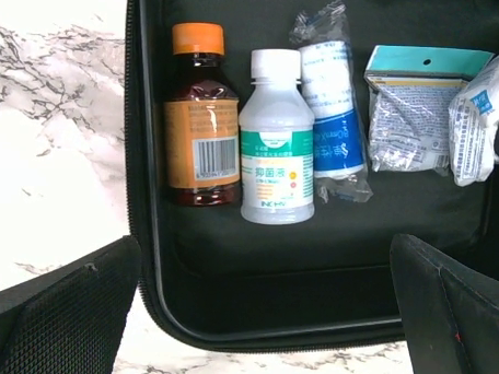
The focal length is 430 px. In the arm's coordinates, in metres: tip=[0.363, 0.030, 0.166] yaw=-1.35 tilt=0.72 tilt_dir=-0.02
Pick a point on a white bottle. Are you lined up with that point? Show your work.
White bottle: at (276, 119)
Going straight down, the gripper lands at: (235, 192)
Gap right in the image: about 0.024 m
Gap up in the image: about 0.042 m
Image right, in the arm's axes = (cos(yaw), sin(yaw)) = (cos(-1.35), sin(-1.35)) = (0.219, -0.976)
Image up, in the arm's axes = (-sin(yaw), cos(yaw)) = (0.976, 0.219)
Move = gap right * image right + gap up * image up = 0.024 * (0.219, -0.976) + 0.042 * (0.976, 0.219) = (0.046, -0.014) m
Goal = tip + move = (0.363, 0.030) + (0.046, -0.014) = (0.409, 0.016) m
Distance to move = sqrt(0.046^2 + (-0.014)^2) = 0.048 m
Lined up (within 0.02 m)? 0.048 >= 0.02, so no
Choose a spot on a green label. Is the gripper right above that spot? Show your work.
Green label: at (256, 142)
Going straight down, the gripper lands at: (235, 192)
Gap right in the image: about 0.013 m
Gap up in the image: about 0.029 m
Image right, in the arm's axes = (cos(yaw), sin(yaw)) = (cos(-1.35), sin(-1.35)) = (0.219, -0.976)
Image up, in the arm's axes = (-sin(yaw), cos(yaw)) = (0.976, 0.219)
Move = gap right * image right + gap up * image up = 0.013 * (0.219, -0.976) + 0.029 * (0.976, 0.219) = (0.031, -0.006) m
Goal = tip + move = (0.363, 0.030) + (0.031, -0.006) = (0.394, 0.024) m
Distance to move = sqrt(0.031^2 + (-0.006)^2) = 0.032 m
Lined up (within 0.02 m)? 0.032 >= 0.02, so no
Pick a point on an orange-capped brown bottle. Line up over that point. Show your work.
Orange-capped brown bottle: at (200, 106)
Going straight down, the gripper lands at: (235, 192)
Gap right in the image: about -0.018 m
Gap up in the image: about 0.049 m
Image right, in the arm's axes = (cos(yaw), sin(yaw)) = (cos(-1.35), sin(-1.35)) = (0.219, -0.976)
Image up, in the arm's axes = (-sin(yaw), cos(yaw)) = (0.976, 0.219)
Move = gap right * image right + gap up * image up = -0.018 * (0.219, -0.976) + 0.049 * (0.976, 0.219) = (0.044, 0.028) m
Goal = tip + move = (0.363, 0.030) + (0.044, 0.028) = (0.407, 0.058) m
Distance to move = sqrt(0.044^2 + 0.028^2) = 0.052 m
Lined up to begin with (within 0.02 m)? 0.052 >= 0.02, so no
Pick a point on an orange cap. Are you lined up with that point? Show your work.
Orange cap: at (193, 37)
Going straight down, the gripper lands at: (235, 192)
Gap right in the image: about -0.021 m
Gap up in the image: about 0.087 m
Image right, in the arm's axes = (cos(yaw), sin(yaw)) = (cos(-1.35), sin(-1.35)) = (0.219, -0.976)
Image up, in the arm's axes = (-sin(yaw), cos(yaw)) = (0.976, 0.219)
Move = gap right * image right + gap up * image up = -0.021 * (0.219, -0.976) + 0.087 * (0.976, 0.219) = (0.080, 0.040) m
Goal = tip + move = (0.363, 0.030) + (0.080, 0.040) = (0.443, 0.070) m
Distance to move = sqrt(0.080^2 + 0.040^2) = 0.089 m
Lined up (within 0.02 m)? 0.089 >= 0.02, so no
